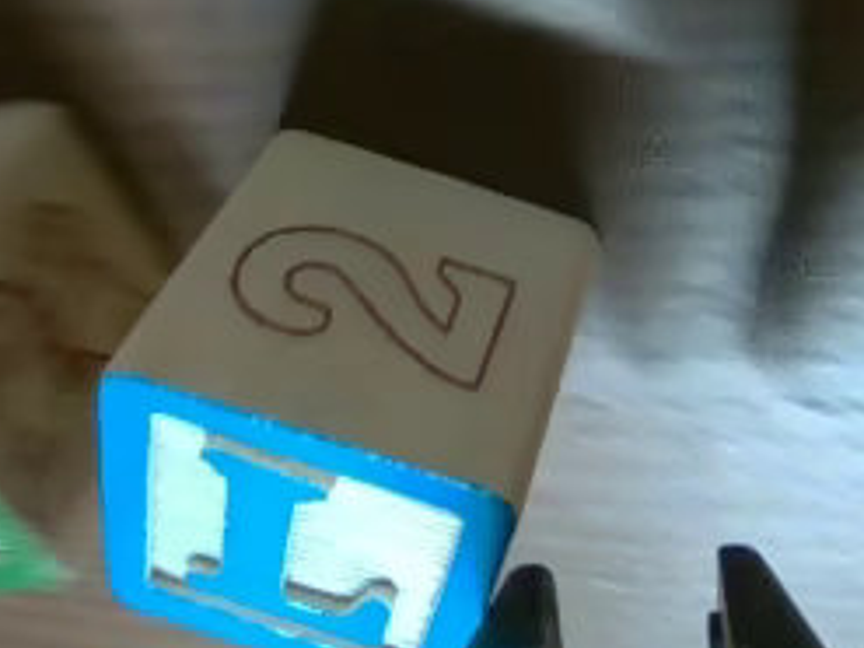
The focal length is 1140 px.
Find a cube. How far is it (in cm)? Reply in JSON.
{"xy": [330, 380], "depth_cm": 8.1}
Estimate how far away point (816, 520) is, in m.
0.12
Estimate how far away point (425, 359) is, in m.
0.08
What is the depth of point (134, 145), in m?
0.10
